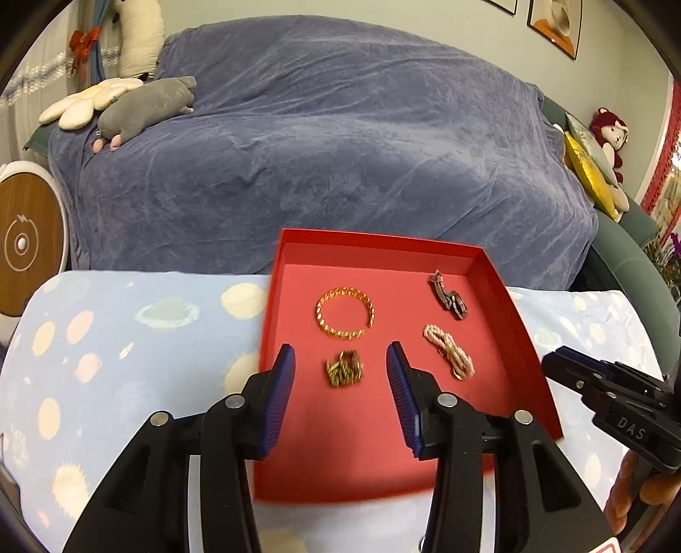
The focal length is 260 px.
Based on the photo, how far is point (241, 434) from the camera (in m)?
0.066

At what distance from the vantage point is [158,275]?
0.850 feet

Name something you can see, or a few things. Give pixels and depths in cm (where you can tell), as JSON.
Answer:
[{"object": "dark silver watch", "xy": [449, 295], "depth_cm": 28.0}, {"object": "gold chain bracelet", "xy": [345, 312]}, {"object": "blue-grey throw", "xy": [332, 148], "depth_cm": 62.0}, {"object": "red tray", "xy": [512, 340], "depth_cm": 23.1}, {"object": "gold watch", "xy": [344, 368], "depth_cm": 21.0}, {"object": "pearl strand", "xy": [449, 351]}]

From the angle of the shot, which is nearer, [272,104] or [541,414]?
[541,414]

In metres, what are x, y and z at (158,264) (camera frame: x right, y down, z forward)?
(-0.614, -0.071, 0.727)

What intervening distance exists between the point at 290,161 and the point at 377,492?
2.219 ft

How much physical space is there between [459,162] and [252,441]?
33.13 inches

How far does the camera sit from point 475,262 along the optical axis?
30.5 centimetres

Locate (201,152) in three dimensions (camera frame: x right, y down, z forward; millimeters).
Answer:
(-378, -359, 573)

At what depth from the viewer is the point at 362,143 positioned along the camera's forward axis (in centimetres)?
64.0

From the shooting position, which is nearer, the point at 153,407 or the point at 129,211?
the point at 153,407

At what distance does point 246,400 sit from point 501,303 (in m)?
0.274

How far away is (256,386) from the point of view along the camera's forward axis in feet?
0.290

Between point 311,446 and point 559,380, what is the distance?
18.9cm

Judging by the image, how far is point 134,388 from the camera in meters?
0.168

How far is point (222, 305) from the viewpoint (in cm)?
24.7

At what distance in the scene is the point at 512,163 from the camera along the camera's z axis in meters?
0.788

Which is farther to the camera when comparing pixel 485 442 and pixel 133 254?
pixel 133 254
